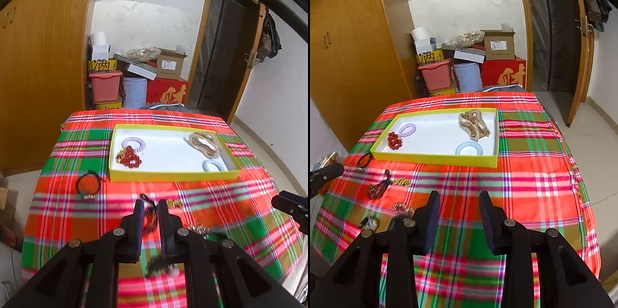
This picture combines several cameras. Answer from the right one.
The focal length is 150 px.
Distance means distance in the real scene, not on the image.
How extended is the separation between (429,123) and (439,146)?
103mm

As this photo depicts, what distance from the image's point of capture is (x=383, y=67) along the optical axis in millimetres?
609

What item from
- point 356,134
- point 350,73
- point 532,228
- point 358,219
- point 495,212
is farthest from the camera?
point 356,134

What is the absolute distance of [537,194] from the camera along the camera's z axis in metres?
0.207

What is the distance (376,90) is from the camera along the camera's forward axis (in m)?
0.696

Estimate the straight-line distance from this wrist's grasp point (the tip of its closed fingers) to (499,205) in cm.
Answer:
10.4

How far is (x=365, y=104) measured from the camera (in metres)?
0.749

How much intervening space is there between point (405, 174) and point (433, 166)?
0.195ft

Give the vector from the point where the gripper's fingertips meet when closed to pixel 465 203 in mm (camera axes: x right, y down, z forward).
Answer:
(7, 35, 89)

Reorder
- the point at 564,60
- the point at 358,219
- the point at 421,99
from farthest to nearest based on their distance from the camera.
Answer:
the point at 564,60, the point at 421,99, the point at 358,219

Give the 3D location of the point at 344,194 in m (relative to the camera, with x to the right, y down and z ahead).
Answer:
(-0.283, 0.094, 0.251)

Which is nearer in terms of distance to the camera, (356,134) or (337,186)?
(337,186)

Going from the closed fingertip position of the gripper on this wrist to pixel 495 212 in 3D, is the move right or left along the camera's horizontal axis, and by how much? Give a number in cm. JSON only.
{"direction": "right", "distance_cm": 2.4}

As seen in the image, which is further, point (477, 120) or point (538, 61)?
point (538, 61)

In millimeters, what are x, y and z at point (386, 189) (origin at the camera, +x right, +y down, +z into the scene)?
(-151, 69, 251)

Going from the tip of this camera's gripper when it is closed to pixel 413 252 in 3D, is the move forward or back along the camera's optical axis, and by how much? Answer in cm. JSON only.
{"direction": "back", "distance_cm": 6.6}

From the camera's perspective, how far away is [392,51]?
1.823ft

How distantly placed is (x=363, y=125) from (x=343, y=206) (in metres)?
0.844

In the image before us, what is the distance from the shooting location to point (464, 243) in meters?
0.173

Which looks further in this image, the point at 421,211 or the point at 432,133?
the point at 432,133

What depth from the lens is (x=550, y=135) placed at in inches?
11.41

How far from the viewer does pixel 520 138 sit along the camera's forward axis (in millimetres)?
295

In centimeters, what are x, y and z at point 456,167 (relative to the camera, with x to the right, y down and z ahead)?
(-1.4, 2.5, 26.6)

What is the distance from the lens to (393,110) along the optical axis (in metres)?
0.495

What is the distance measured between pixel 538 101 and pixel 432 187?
0.393 meters

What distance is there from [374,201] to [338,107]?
0.963m

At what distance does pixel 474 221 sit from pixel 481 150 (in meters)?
0.140
